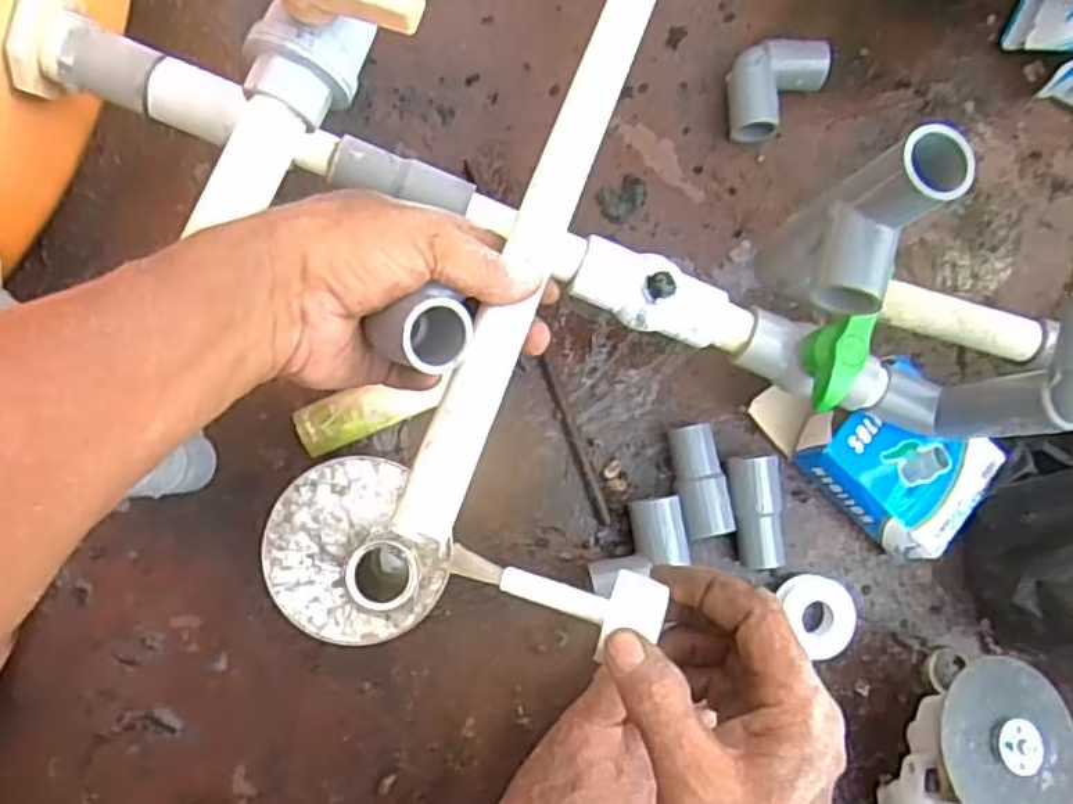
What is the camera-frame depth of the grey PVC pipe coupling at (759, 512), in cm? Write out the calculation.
Opposite edges: (751, 456), (765, 570)
Real size across the view ~ 7.6 cm
Size in pixels = sqrt((765 - 751)**2 + (570 - 456)**2) = 115 px
Focal length ~ 830 px
Depth = focal length * real size / size in pixels = 830 * 7.6 / 115 = 54.9 cm
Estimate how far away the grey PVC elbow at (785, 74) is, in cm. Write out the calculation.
Opposite edges: (726, 76), (827, 76)
Real size across the view ~ 7.2 cm
Size in pixels = 827 - 726 = 101 px
Depth = focal length * real size / size in pixels = 830 * 7.2 / 101 = 59.2 cm
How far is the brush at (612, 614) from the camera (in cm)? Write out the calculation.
Opposite edges: (449, 572), (669, 604)
Real size across the view ~ 10.2 cm
Size in pixels = sqrt((669 - 449)**2 + (604 - 572)**2) = 222 px
Depth = focal length * real size / size in pixels = 830 * 10.2 / 222 = 38.1 cm
